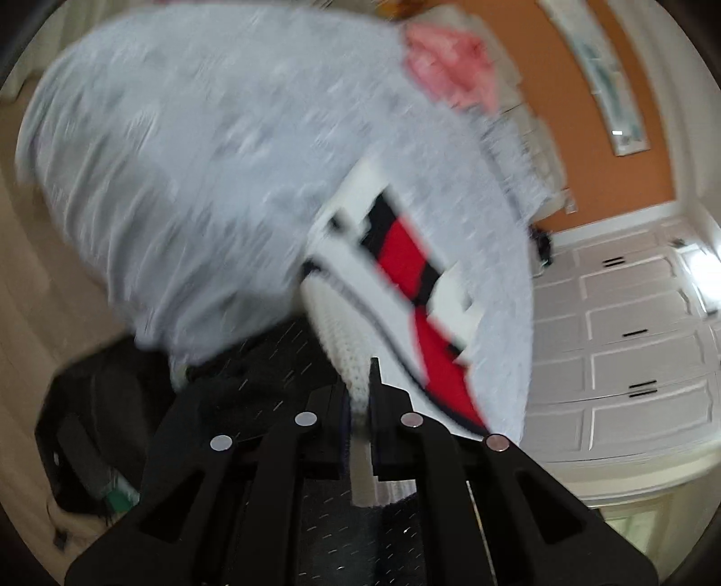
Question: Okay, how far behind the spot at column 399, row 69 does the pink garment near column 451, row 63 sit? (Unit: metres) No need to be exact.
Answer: 0.25 m

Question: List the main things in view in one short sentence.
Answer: A bed with a pale grey-blue cover, a white knitted garment with red and black stripes, a pink cloth item, pillows, white cabinets, a framed picture on an orange-brown wall and a black gripper.

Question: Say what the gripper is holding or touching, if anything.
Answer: The edge of a white knitted garment with red and black stripes

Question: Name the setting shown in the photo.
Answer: A bedroom

